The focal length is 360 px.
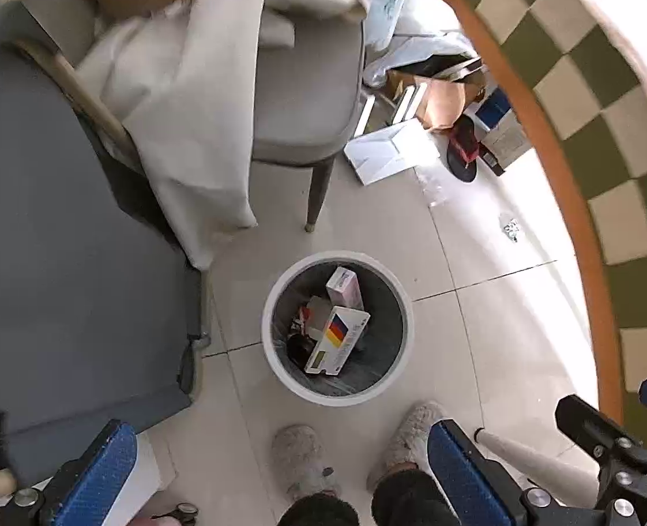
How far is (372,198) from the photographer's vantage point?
34.69 inches

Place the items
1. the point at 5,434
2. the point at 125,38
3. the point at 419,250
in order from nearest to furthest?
1. the point at 5,434
2. the point at 125,38
3. the point at 419,250

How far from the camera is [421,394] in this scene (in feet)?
2.59

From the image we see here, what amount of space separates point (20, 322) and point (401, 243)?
0.79 meters

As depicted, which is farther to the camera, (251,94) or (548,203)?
(548,203)

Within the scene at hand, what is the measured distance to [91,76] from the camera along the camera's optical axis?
12.97 inches

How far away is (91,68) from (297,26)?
1.009 ft

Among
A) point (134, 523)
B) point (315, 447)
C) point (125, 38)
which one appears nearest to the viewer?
point (125, 38)

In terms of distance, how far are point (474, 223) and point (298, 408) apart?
2.156 feet

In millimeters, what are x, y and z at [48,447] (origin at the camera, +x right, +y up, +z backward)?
(-245, -158, -213)

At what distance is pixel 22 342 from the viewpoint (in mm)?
214

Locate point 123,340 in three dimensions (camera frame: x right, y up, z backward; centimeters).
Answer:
(-26.5, -9.7, -41.0)

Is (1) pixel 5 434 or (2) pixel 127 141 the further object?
(2) pixel 127 141

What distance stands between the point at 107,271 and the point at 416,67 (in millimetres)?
873

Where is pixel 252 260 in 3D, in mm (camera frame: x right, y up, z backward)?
(-163, 7, -813)

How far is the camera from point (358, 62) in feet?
1.54

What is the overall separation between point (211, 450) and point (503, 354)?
0.78 metres

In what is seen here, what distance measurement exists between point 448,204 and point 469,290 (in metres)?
0.23

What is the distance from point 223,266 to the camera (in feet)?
2.63

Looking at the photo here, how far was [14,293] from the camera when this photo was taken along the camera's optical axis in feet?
0.68

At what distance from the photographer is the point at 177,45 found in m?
0.33

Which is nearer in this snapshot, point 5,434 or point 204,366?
point 5,434

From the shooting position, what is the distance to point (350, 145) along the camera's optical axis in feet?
2.87
